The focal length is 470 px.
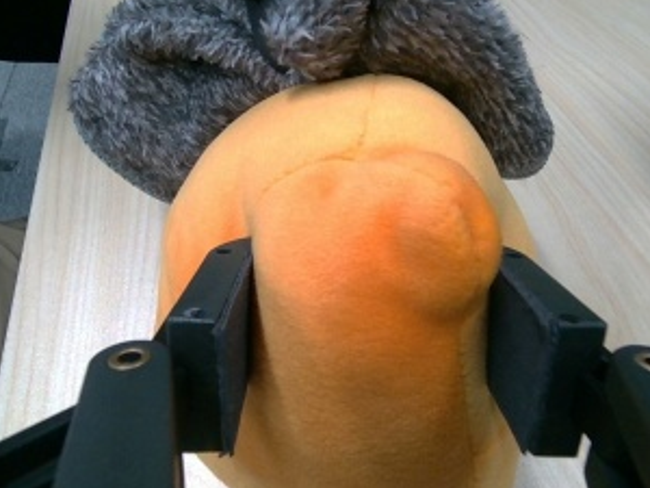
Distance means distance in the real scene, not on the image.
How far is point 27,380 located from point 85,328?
2.8cm

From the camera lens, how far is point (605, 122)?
0.977ft

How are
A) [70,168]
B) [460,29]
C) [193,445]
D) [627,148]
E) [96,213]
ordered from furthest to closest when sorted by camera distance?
[627,148] → [70,168] → [96,213] → [460,29] → [193,445]

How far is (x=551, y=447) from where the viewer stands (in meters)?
0.075

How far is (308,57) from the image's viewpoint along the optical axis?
0.107 meters

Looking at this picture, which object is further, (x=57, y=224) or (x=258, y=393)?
(x=57, y=224)

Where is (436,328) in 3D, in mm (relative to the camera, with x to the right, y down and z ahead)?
(19, 14, 80)

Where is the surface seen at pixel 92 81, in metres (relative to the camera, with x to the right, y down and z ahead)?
(-0.081, -0.056, 0.161)

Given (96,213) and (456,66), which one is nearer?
(456,66)

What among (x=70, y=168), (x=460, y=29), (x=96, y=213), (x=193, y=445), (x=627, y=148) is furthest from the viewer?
(x=627, y=148)

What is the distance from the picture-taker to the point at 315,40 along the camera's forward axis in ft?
0.313

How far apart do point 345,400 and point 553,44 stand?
37.1 centimetres

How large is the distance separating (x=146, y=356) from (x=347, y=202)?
39 mm

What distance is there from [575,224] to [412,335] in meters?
0.199

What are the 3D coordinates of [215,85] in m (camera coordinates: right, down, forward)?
(-0.035, -0.050, 0.148)

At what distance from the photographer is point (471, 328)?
0.276 feet

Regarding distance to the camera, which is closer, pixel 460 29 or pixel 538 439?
pixel 538 439

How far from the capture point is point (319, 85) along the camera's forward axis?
0.124m

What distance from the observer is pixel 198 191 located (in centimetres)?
12.1

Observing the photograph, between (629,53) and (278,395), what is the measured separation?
0.396m

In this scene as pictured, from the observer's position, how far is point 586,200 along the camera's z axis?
252 mm

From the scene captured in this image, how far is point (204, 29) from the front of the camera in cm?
13.9

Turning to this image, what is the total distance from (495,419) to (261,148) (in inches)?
3.25
